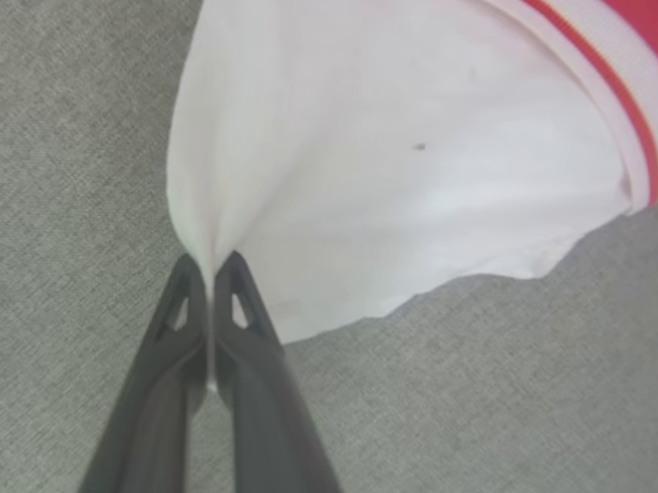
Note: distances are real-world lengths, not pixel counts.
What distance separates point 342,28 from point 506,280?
94mm

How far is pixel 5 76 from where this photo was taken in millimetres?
127

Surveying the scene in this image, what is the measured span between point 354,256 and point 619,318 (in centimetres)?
10.0

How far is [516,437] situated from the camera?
0.18 meters

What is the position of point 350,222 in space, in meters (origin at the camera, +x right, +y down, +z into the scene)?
(0.006, -0.007, 0.138)

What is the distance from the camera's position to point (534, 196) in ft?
0.48

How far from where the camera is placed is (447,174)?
0.456 feet

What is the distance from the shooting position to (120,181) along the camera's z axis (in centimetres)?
13.7

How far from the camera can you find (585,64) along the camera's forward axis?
142 mm

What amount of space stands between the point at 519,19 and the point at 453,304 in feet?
0.28

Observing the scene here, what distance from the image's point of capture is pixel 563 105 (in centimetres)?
14.3

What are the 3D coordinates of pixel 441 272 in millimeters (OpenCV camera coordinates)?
(32, 7, 152)

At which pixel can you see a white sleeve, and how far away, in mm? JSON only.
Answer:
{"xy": [395, 137], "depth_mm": 136}

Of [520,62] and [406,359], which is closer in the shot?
[520,62]

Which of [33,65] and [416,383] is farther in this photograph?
[416,383]

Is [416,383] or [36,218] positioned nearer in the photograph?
[36,218]

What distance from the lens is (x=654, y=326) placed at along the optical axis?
186 mm

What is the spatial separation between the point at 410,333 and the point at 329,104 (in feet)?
0.26
